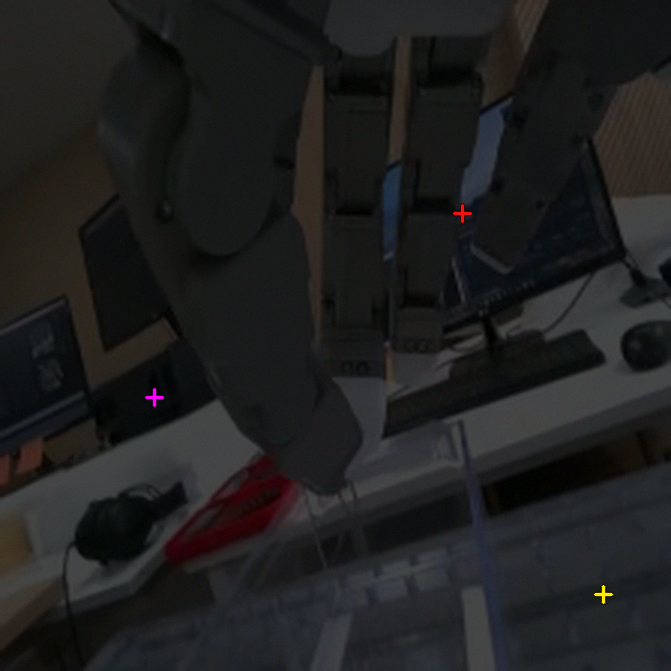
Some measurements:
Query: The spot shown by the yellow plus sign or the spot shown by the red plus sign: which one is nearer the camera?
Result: the spot shown by the yellow plus sign
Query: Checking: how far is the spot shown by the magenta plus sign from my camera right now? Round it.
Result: I'd estimate 99 cm.
